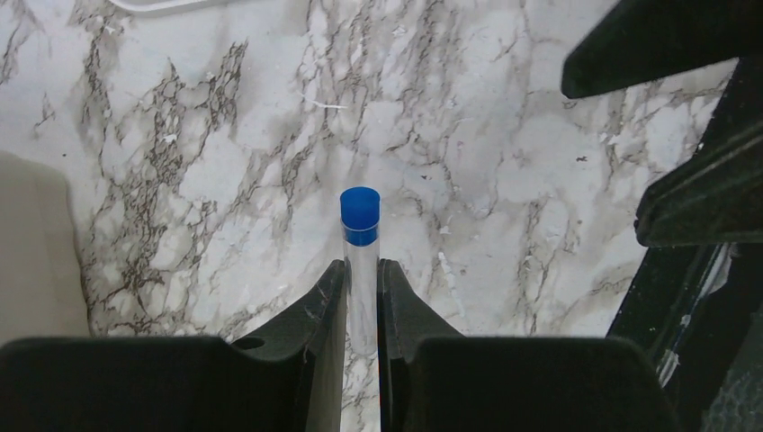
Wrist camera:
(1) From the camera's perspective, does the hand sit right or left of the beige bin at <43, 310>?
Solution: right
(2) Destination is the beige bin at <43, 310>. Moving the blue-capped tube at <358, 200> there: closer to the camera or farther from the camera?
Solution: farther
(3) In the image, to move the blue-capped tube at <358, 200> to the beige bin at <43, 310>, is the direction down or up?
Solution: down
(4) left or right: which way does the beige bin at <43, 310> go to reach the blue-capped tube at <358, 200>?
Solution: right
